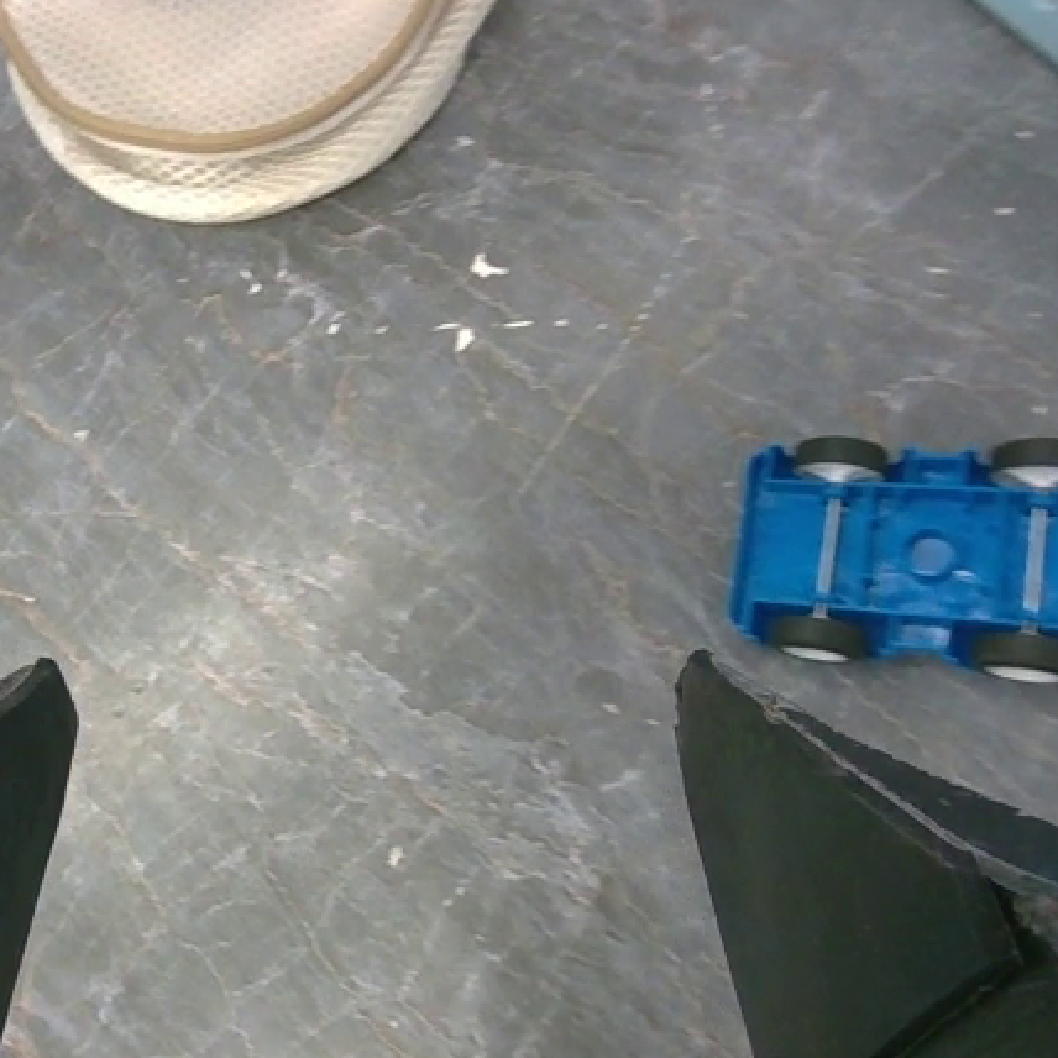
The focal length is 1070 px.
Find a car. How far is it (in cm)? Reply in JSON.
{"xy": [967, 554], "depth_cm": 26.9}
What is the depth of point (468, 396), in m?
0.332
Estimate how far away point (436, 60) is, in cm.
34.5
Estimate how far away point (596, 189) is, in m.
0.340
